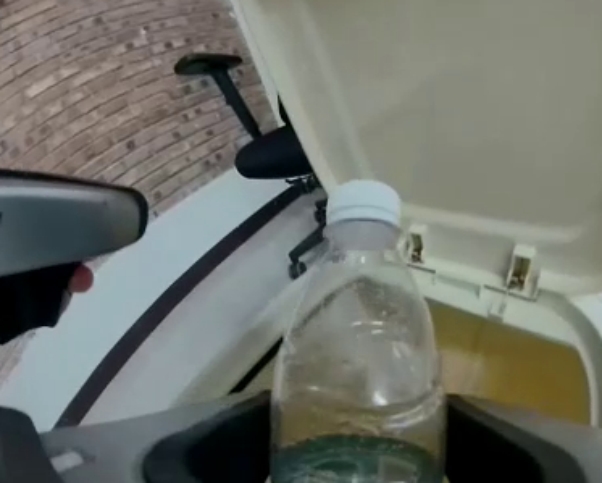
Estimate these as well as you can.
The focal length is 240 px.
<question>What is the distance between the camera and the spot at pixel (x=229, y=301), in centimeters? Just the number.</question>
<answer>98.9</answer>
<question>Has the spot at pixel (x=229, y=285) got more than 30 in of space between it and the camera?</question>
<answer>yep</answer>
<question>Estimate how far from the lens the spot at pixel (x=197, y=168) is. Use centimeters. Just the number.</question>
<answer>115.4</answer>
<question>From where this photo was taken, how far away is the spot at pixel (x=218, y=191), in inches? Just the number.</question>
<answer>48.0</answer>
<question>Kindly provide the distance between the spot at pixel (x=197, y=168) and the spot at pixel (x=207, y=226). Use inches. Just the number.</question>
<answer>10.8</answer>
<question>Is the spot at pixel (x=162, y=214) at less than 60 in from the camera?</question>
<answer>yep</answer>
